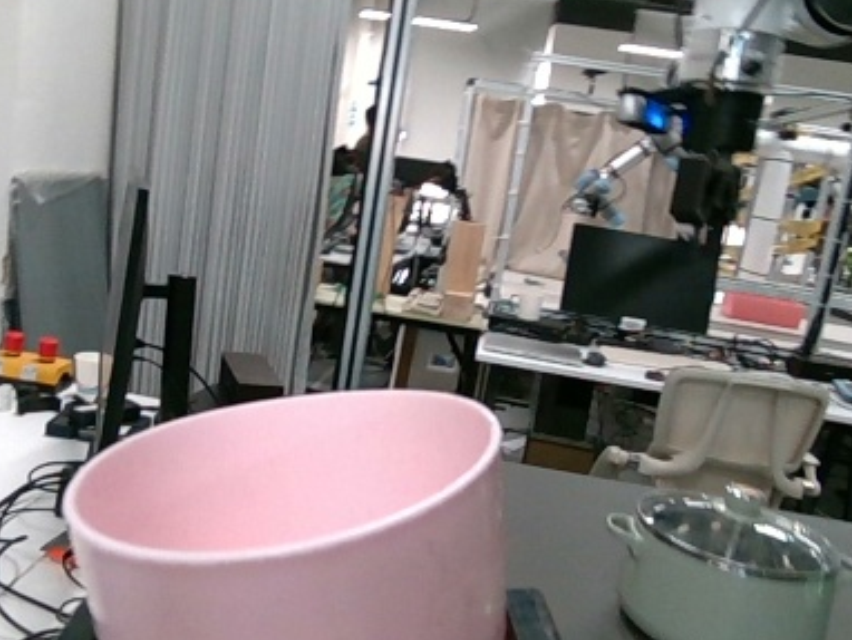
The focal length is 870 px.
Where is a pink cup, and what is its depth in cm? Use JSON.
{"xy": [299, 621], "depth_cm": 11.4}
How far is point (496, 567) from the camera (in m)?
0.14
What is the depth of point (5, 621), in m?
0.91
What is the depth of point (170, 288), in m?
1.22
